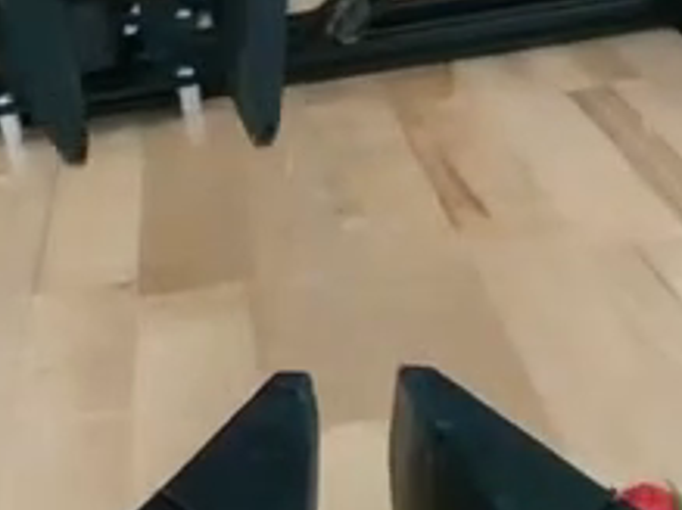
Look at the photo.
(1) Is the spot at (518, 32) nearer to the camera than the spot at (38, 244), or the other way round?
Solution: The spot at (38, 244)
(2) Give me the range from the camera to the spot at (618, 477).
Solution: 322 mm
(3) What's the distance from my viewpoint to the spot at (10, 449)?
Solution: 353 mm
